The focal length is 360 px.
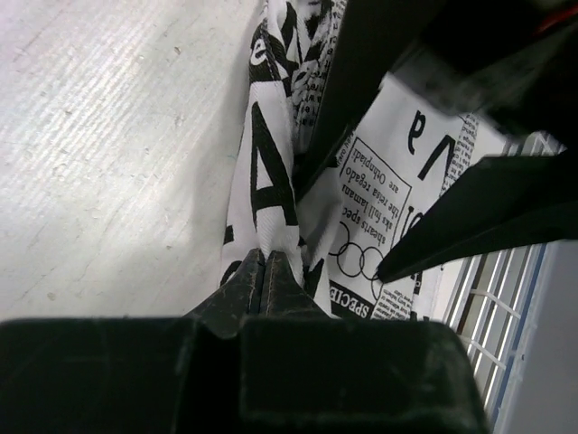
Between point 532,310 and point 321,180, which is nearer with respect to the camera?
point 321,180

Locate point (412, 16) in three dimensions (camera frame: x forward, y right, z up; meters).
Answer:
(0.079, 0.029, 0.046)

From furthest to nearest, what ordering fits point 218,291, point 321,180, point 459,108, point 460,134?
1. point 460,134
2. point 321,180
3. point 459,108
4. point 218,291

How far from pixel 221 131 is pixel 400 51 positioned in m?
0.097

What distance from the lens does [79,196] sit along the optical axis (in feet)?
0.445

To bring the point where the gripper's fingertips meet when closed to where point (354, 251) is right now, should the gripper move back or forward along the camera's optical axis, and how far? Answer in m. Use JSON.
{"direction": "forward", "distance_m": 0.058}

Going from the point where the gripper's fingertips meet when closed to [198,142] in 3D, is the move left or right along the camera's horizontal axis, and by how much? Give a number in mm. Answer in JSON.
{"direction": "left", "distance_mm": 33}

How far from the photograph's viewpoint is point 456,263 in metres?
0.270

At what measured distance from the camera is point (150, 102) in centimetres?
14.9

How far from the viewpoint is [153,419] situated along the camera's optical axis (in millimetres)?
31

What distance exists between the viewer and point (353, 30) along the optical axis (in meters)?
0.092

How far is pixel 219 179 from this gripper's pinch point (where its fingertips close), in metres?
0.046

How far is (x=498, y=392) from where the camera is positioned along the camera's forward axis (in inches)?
12.02

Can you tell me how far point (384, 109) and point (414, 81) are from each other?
84mm

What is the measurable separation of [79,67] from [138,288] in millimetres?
90

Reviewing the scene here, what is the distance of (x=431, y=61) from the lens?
0.382 ft

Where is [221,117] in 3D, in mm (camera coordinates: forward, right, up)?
(166, -28, 48)

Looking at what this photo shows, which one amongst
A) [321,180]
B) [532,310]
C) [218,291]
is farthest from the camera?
[532,310]

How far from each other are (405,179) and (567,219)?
5.47 inches

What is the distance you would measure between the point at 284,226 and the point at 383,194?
4.06 inches

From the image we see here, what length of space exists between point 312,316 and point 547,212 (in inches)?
3.00

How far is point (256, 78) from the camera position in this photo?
157 millimetres

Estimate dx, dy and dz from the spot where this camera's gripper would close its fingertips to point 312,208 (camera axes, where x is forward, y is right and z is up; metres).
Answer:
(0.032, 0.021, 0.023)

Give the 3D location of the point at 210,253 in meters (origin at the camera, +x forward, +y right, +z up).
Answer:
(0.162, -0.033, -0.015)

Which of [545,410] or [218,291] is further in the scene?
[545,410]

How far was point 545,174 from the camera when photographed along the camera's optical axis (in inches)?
4.08

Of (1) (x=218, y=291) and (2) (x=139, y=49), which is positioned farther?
(2) (x=139, y=49)
